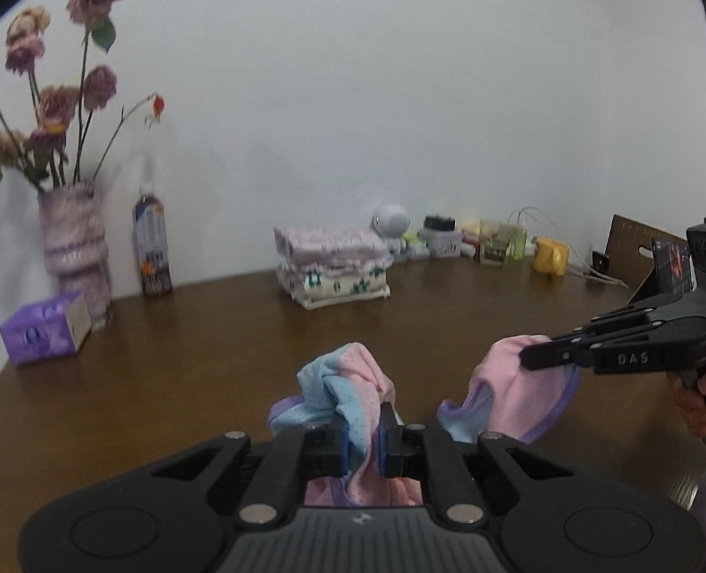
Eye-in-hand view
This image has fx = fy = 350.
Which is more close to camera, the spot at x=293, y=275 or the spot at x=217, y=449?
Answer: The spot at x=217, y=449.
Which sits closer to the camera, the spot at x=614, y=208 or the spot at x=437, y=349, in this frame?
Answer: The spot at x=437, y=349.
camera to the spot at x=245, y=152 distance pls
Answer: 65.6cm.
